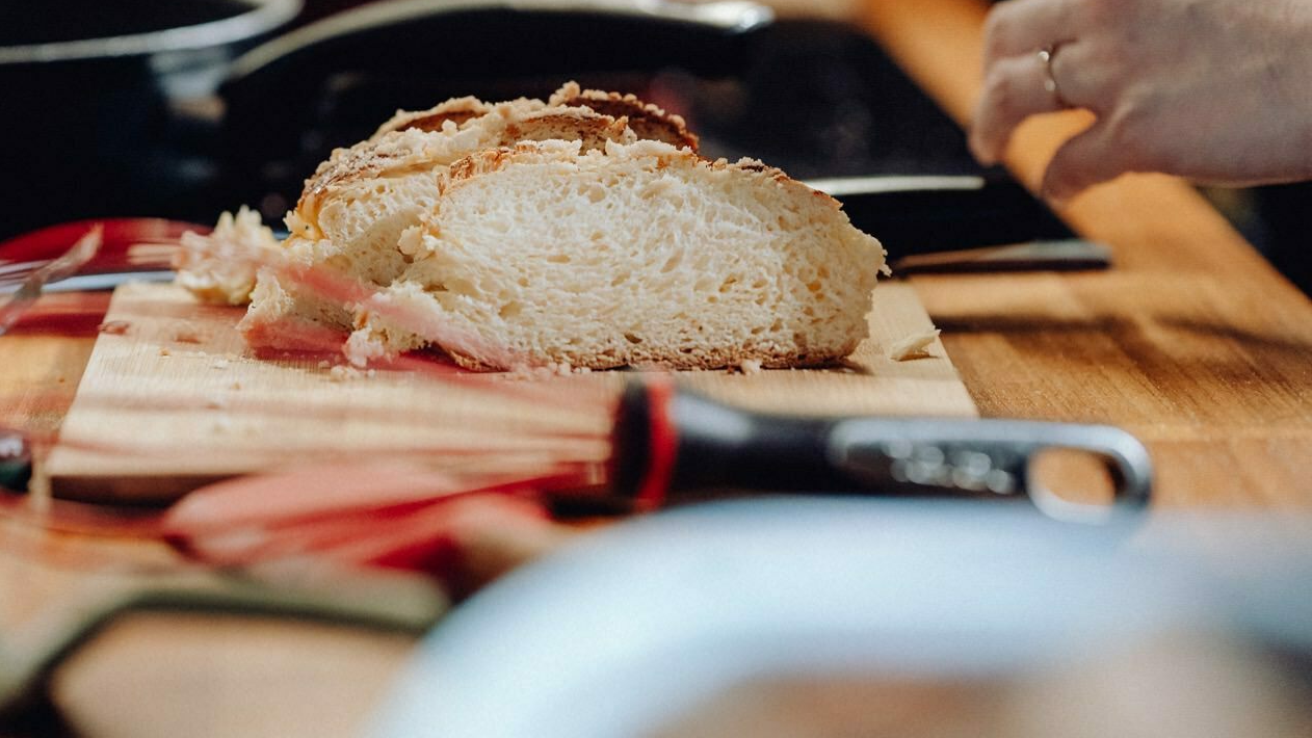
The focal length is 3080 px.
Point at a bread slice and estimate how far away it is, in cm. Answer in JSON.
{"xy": [572, 245], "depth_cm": 95.3}
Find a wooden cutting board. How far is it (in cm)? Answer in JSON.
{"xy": [305, 410], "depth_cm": 91.1}
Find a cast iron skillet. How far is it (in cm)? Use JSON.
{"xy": [33, 90], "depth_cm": 109.4}
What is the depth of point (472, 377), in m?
0.933
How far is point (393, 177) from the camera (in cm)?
99.1
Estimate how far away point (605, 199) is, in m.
0.957
